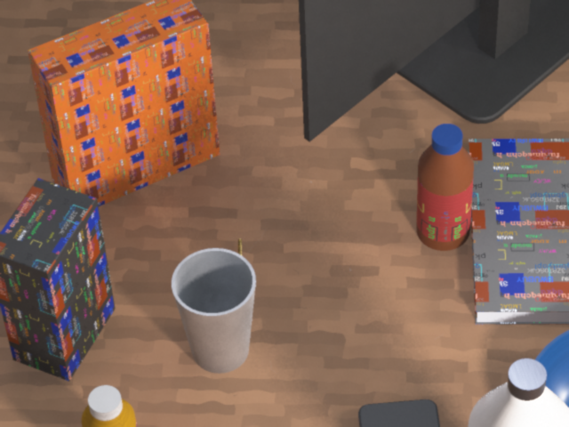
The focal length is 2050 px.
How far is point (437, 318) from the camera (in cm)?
204.4
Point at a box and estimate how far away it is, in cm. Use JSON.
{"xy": [127, 99], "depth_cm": 205.2}
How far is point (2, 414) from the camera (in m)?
1.991
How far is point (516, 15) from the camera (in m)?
2.229
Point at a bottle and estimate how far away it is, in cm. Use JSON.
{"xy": [444, 190], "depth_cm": 202.2}
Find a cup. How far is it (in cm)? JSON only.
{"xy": [216, 293], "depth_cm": 200.7}
